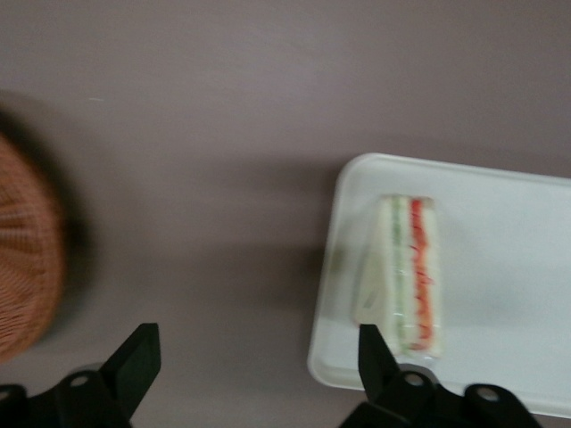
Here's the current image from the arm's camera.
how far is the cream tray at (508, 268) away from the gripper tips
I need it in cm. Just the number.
30.4
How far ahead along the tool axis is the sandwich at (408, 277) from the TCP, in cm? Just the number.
12.7
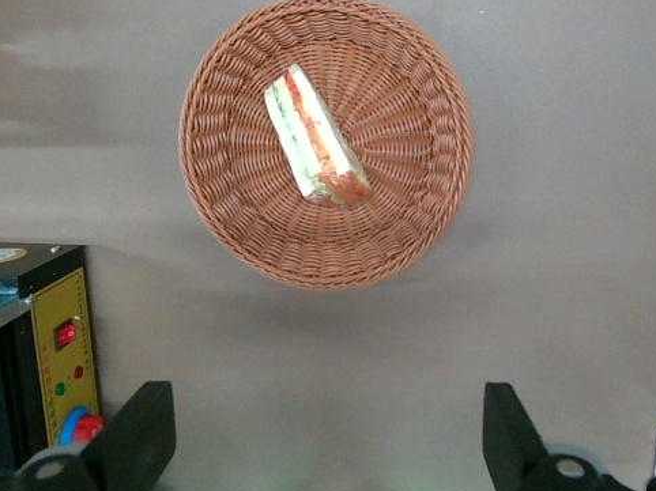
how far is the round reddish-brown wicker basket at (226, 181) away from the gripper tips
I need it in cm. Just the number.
44.8
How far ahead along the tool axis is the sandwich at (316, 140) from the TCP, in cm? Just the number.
33.3
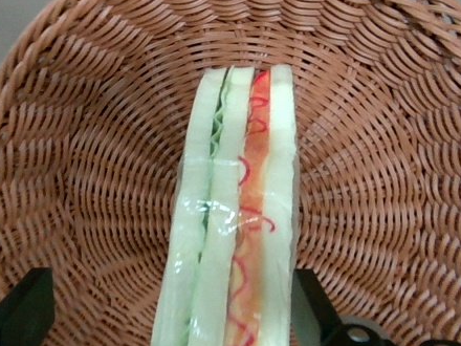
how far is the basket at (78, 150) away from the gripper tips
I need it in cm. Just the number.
12.5
